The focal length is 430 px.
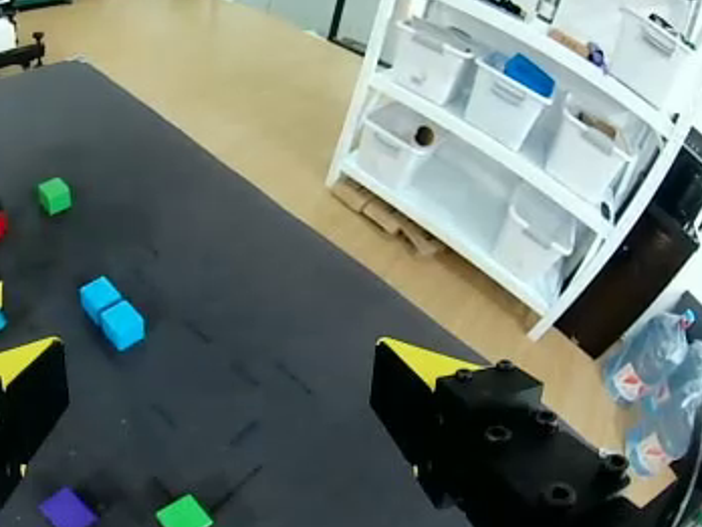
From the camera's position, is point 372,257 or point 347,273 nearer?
point 347,273

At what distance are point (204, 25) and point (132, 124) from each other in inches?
114.13

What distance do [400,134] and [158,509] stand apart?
1544mm

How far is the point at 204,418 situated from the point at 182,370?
5.3cm

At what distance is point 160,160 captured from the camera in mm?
546

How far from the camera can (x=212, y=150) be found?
1809 mm

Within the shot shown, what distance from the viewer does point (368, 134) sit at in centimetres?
168.3

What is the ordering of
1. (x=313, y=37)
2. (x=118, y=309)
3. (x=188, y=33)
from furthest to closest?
(x=313, y=37)
(x=188, y=33)
(x=118, y=309)

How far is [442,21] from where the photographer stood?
64.48 inches

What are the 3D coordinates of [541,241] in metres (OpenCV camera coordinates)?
(0.715, -0.054, 1.475)

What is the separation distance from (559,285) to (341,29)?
2751 mm

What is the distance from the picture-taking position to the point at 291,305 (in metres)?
0.46

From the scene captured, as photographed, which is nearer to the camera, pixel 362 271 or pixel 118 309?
pixel 118 309

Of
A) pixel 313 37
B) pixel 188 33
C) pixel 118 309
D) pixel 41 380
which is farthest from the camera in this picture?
pixel 313 37

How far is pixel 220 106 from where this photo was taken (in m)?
2.08

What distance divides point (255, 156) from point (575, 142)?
4.495 feet

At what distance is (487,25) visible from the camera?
1541 millimetres

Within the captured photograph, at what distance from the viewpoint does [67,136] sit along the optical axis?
20.14 inches

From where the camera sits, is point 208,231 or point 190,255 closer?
point 190,255

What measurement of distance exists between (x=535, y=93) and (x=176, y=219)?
1.21m

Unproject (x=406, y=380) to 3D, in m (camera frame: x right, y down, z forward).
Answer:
(0.015, 0.029, 0.103)

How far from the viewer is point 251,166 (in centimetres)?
181.6

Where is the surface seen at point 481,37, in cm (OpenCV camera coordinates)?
(60.8, -90.4, 157.8)
